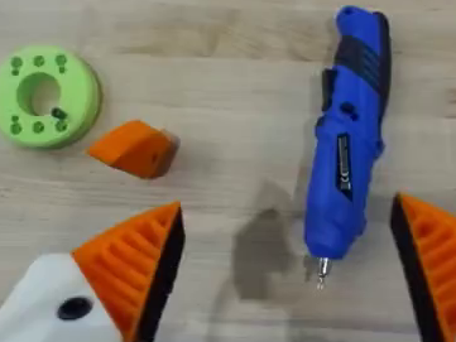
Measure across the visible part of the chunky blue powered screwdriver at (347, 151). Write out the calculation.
True size ≈ 19.9 cm
Edges: (334, 259), (365, 10)
Size in the image = √((365 − 334)² + (259 − 10)²) = 251 px
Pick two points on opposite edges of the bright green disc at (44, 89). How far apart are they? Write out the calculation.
True size ≈ 8.6 cm
Edges: (44, 47), (44, 147)
Size in the image = 147 − 47 = 100 px
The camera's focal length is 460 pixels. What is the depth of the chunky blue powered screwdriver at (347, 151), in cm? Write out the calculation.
Depth = focal length × true size ÷ size in the image = 460 × 19.9 ÷ 251 = 36.5 cm
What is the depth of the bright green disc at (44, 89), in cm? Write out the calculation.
Depth = focal length × true size ÷ size in the image = 460 × 8.6 ÷ 100 = 39.6 cm
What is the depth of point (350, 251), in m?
0.386
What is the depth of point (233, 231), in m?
0.391
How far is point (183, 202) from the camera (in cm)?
39.5
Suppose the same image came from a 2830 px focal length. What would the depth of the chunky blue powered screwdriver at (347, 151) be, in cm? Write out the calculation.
Depth = focal length × true size ÷ size in the image = 2830 × 19.9 ÷ 251 = 224.4 cm
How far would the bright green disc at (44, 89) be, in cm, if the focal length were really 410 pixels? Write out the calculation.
Depth = focal length × true size ÷ size in the image = 410 × 8.6 ÷ 100 = 35.3 cm
